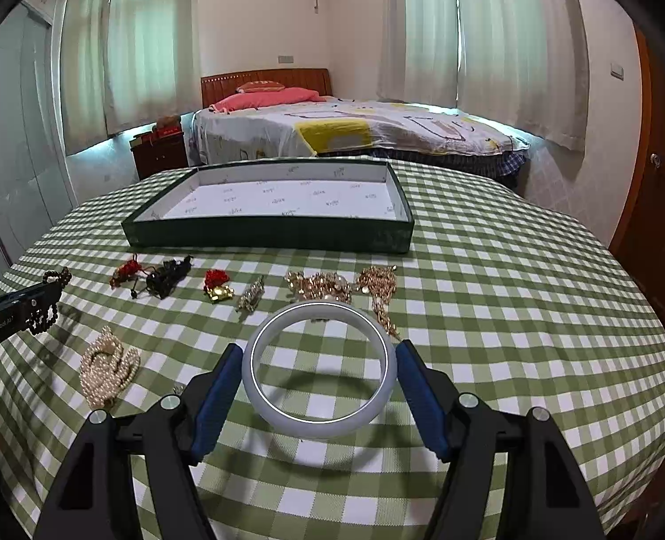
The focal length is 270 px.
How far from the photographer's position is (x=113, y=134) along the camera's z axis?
4.982ft

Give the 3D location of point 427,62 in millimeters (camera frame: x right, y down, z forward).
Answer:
(683, -1443, 1394)

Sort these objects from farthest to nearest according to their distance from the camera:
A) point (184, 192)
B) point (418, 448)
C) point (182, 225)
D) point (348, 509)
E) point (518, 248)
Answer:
1. point (184, 192)
2. point (518, 248)
3. point (182, 225)
4. point (418, 448)
5. point (348, 509)

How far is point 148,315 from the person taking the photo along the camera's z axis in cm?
18.3

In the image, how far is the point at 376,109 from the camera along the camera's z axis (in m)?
1.185

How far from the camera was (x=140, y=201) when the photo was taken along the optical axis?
404 millimetres

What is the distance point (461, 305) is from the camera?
0.197 metres

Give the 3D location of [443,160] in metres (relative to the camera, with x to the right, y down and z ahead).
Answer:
(0.403, -0.397, 0.868)

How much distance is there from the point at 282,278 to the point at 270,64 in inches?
111.97

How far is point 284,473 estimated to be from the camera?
0.101 meters

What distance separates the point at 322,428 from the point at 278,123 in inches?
28.32

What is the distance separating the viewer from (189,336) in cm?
16.8

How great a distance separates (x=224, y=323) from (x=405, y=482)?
0.153 metres

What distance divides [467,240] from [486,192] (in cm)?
21.4

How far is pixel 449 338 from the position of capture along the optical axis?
0.561 feet

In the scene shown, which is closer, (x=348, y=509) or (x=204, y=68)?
(x=348, y=509)

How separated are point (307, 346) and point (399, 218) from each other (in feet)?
0.608

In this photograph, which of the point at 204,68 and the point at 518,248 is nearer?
the point at 518,248

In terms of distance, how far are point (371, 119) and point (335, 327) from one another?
708mm

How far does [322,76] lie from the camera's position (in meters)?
2.389

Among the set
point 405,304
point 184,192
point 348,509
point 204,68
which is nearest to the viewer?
point 348,509

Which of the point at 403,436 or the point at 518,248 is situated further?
the point at 518,248

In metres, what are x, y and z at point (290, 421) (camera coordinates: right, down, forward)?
(-0.016, 0.059, 0.093)
